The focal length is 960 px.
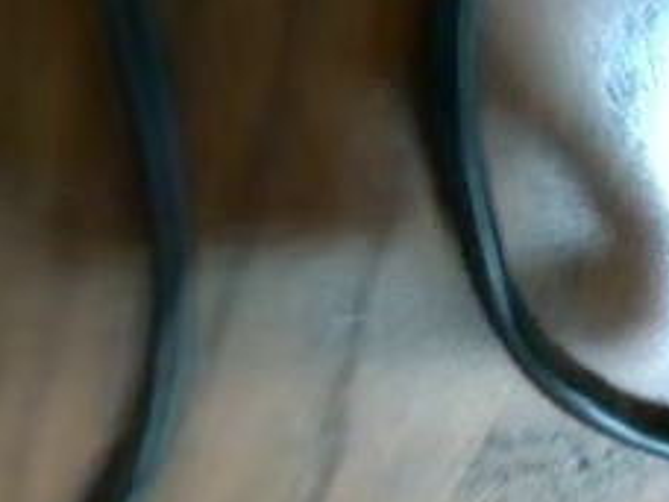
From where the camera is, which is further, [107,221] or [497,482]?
[497,482]

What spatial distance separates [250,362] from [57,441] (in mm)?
24

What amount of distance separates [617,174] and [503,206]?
12 millimetres

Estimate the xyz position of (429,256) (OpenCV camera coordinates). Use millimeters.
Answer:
(10, 0, 102)

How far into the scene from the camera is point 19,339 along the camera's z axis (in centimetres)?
10.1

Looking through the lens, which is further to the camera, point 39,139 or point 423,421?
point 423,421

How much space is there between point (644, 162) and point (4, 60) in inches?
2.54

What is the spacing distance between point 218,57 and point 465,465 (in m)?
0.06

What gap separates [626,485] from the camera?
0.12 meters

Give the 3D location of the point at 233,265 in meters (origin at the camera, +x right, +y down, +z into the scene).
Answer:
(-0.011, 0.001, 0.099)

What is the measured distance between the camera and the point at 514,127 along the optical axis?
0.314 feet

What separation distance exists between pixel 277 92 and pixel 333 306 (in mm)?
25

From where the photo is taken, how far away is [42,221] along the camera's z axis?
0.310 feet

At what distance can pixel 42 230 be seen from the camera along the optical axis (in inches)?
3.73

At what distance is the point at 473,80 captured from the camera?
9.3cm

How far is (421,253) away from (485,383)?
19 millimetres

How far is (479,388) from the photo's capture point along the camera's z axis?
0.11 m

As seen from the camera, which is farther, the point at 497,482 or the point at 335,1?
the point at 497,482

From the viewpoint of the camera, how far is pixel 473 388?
11.1 centimetres

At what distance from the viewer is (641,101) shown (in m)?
0.10

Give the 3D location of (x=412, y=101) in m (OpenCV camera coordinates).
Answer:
(0.007, -0.015, 0.093)
